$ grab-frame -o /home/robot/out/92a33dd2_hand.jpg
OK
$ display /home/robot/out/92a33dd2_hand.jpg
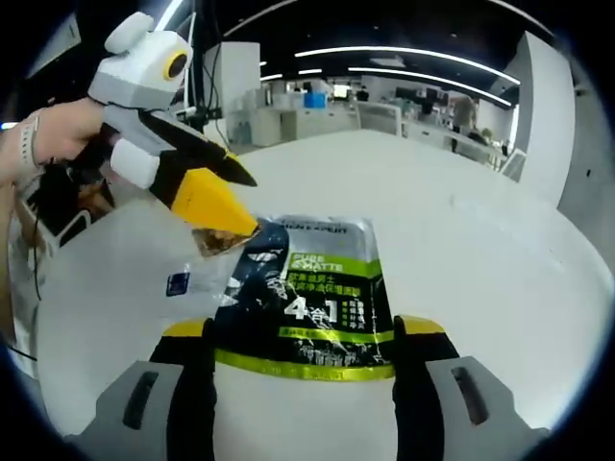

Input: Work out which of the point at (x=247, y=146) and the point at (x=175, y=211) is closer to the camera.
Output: point at (x=175, y=211)
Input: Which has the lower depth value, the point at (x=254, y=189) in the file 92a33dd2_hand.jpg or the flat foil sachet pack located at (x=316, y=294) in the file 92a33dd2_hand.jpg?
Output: flat foil sachet pack located at (x=316, y=294) in the file 92a33dd2_hand.jpg
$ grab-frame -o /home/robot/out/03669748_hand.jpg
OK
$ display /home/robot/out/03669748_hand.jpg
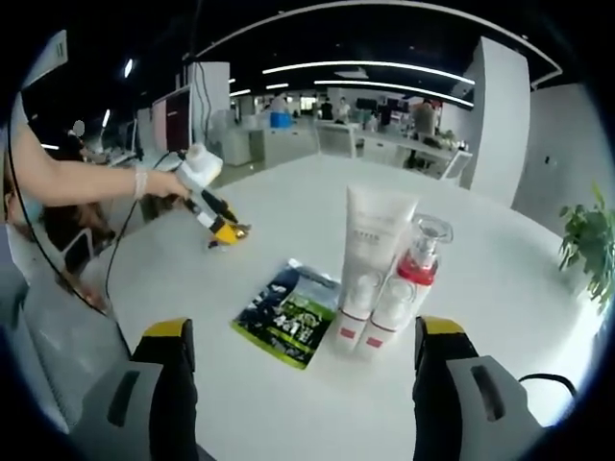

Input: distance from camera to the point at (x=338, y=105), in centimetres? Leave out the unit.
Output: 406
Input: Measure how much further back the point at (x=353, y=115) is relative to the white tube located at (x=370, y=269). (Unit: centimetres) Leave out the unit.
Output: 389
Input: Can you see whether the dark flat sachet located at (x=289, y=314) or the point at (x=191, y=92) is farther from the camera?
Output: point at (x=191, y=92)
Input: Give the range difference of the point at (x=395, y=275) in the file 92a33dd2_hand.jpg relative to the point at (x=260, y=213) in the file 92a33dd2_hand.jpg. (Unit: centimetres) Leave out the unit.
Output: -8
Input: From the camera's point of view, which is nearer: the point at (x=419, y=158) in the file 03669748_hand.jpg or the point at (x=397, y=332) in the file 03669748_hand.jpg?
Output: point at (x=397, y=332) in the file 03669748_hand.jpg
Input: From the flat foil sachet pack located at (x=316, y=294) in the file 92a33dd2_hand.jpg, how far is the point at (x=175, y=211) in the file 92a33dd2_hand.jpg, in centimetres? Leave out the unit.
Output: 10
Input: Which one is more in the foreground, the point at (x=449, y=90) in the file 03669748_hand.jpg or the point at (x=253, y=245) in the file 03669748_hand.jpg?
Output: point at (x=253, y=245) in the file 03669748_hand.jpg
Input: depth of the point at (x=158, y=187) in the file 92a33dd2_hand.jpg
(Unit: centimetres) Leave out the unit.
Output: 9
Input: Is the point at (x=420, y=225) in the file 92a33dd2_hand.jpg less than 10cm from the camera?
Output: No.
